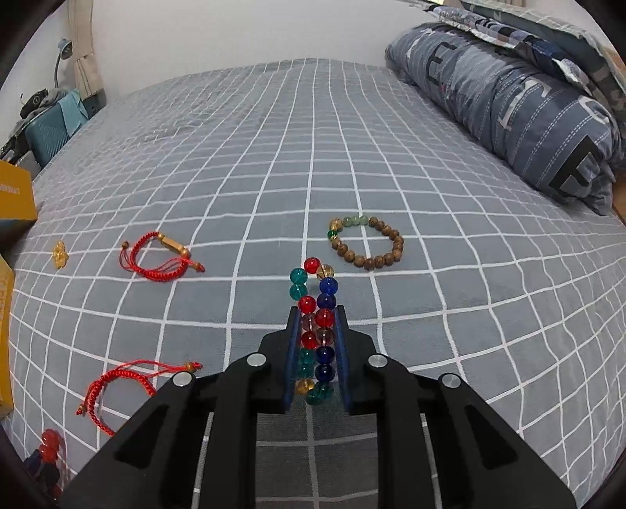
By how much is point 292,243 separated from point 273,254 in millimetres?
19

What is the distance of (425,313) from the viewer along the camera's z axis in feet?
0.505

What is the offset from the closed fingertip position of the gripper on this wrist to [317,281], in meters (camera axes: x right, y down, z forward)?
(-0.003, -0.018, 0.040)

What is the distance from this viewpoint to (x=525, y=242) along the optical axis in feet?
0.638

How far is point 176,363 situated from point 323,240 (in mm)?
145

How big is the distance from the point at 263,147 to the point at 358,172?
15.5 centimetres

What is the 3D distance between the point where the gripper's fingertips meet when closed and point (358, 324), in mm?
32

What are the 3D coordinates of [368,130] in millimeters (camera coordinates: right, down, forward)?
(90, -229, 397)

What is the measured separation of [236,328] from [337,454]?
98 millimetres

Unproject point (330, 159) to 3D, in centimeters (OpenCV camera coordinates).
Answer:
(1.4, -12.7, 30.2)

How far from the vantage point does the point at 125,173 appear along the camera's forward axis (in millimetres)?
298

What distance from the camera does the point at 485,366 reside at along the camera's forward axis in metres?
0.125

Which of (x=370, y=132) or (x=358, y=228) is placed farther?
(x=370, y=132)

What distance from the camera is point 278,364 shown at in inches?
2.84

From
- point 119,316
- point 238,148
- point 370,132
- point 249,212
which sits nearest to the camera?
point 119,316

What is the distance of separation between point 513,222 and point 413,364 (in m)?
0.220

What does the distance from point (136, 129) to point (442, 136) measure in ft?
2.617

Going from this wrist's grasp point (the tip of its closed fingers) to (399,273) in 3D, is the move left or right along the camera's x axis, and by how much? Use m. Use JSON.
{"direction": "right", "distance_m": 0.059}

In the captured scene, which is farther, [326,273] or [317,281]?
[317,281]

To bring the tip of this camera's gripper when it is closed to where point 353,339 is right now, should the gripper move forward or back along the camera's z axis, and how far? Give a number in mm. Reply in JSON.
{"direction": "back", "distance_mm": 43}

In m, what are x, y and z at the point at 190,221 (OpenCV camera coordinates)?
(-0.126, -0.033, 0.210)

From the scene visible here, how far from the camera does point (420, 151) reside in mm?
343

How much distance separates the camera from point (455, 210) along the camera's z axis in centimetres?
23.0

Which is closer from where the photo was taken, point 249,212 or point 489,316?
point 489,316

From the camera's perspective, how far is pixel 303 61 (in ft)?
2.424

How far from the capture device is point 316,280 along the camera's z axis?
17.0 centimetres

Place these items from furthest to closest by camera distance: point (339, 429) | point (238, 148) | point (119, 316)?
point (238, 148)
point (119, 316)
point (339, 429)
